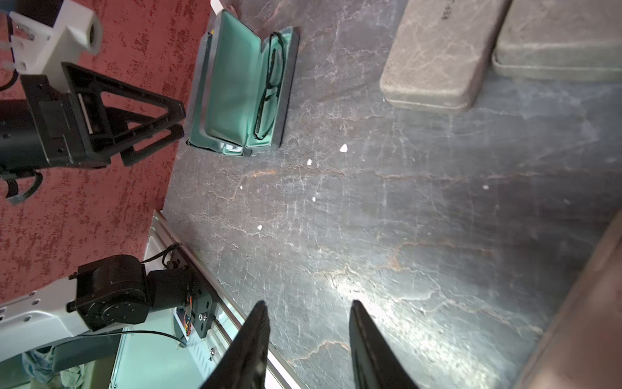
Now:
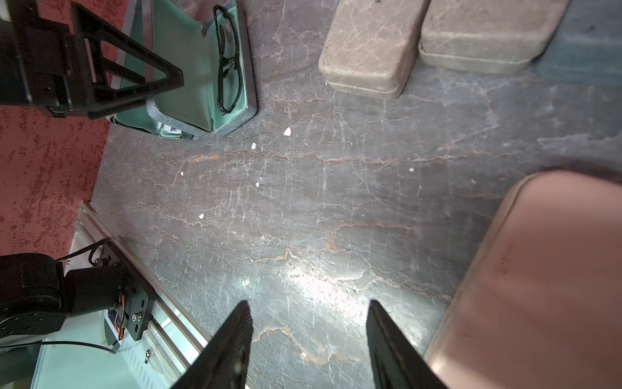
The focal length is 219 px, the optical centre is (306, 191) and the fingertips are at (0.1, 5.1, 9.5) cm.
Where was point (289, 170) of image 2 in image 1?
[346, 185]
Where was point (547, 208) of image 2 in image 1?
out of view
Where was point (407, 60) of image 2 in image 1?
[479, 74]
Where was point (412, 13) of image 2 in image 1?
[486, 27]
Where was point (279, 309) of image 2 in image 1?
[338, 323]
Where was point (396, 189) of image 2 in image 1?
[468, 208]
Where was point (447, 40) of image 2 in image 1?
[530, 52]
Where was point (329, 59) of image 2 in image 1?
[391, 78]
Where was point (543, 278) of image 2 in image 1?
out of view
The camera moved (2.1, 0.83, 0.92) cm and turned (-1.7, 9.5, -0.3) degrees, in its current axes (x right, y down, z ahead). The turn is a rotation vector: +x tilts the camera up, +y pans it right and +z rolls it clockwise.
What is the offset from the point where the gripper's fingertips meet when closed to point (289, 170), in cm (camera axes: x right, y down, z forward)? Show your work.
Same point in image 1: (346, 185)
Lens distortion: small
Corrected for the turn = (346, 185) rotated by (1.7, -9.5, 0.3) degrees = (309, 179)
Disparity in x = 309 - 289 = 20 px
Pixels from centre = 309 - 306 = 3 px
Depth = (focal length × move right - pixels from centre × move ahead) / disparity = (219 × 2.1 - 3 × 0.92) / 20 = (459.9 - 2.76) / 20 = 457.14 / 20 = 22.9 cm
Right of the camera ≈ -1.8 cm
Down from the camera ≈ -2.0 cm
Offset = (right, down, depth) - fingertips = (-1.8, -2.0, 22.9) - (0.1, 5.1, 9.5) = (-1.9, -7.1, 13.4) cm
If I closed now, would that point be between the fingertips? no
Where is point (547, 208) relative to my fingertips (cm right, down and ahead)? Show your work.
Same point in image 1: out of view, so can't triangulate
Depth by eye ≈ 10.5 cm
Right of the camera = (x - centre x) × depth / focal length = (547 - 306) × 10.5 / 219 = 11.6 cm
Down from the camera = (y - centre y) × depth / focal length = (208 - 191) × 10.5 / 219 = 0.8 cm
Offset = (right, down, depth) - fingertips = (11.6, 0.8, 10.5) - (0.1, 5.1, 9.5) = (11.5, -4.3, 1.0) cm
If I closed now, would that point be between the fingertips? no
